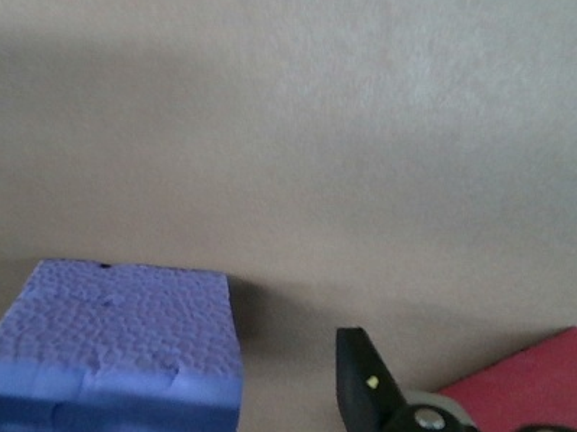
### Fingertips to the red block at (569, 392), what's the distance in mm?
119 millimetres

### Compute the lateral displacement of the loose purple block at (107, 377) from the center of the fingertips. (Unit: mm)
left by 11 millimetres

